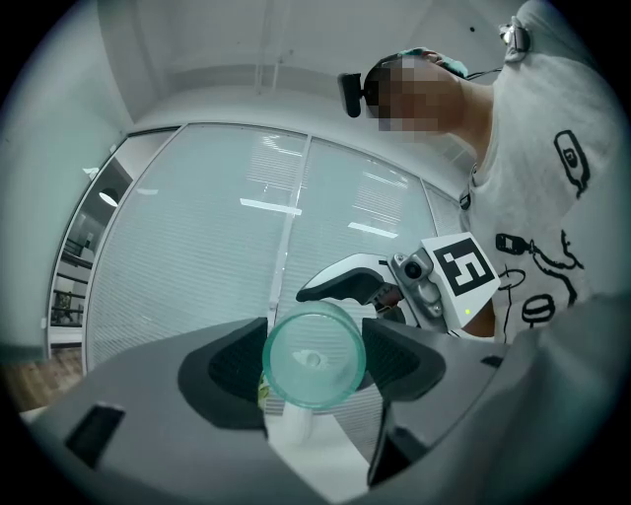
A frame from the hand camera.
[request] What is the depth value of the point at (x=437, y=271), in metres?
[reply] 0.121
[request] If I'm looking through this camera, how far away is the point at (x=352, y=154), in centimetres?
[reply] 102.0
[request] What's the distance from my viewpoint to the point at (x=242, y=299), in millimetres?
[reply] 538
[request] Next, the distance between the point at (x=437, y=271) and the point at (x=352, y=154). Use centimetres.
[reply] 118.9
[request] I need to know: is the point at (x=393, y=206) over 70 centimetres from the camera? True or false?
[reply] true
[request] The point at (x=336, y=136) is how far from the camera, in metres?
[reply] 1.057
